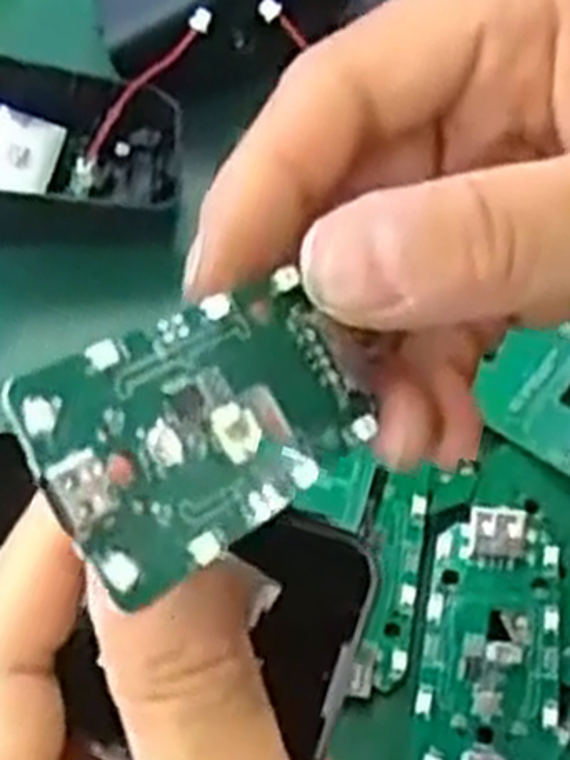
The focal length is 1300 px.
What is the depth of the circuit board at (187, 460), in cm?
17.5
